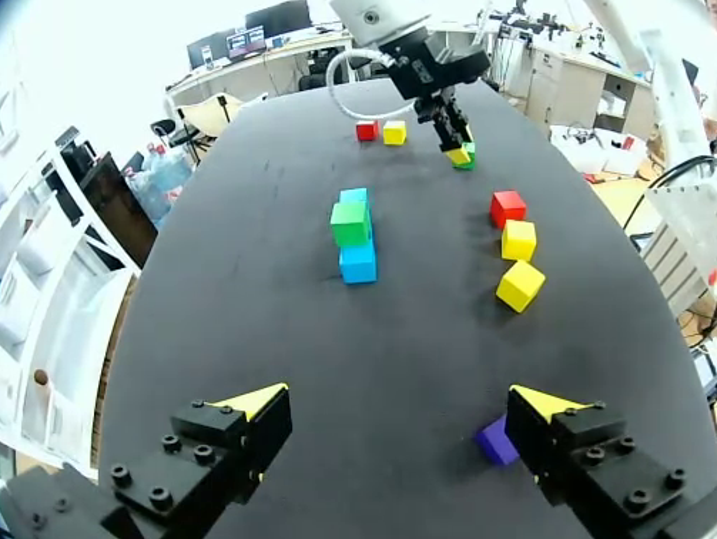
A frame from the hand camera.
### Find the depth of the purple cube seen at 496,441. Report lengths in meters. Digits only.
0.158

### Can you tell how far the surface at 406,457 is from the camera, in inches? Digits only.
7.4

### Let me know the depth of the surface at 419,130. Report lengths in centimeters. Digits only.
48.0

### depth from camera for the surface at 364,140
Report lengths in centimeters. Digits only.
47.7

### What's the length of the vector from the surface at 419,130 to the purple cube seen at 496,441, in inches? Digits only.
19.0

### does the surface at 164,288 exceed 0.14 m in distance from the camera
Yes

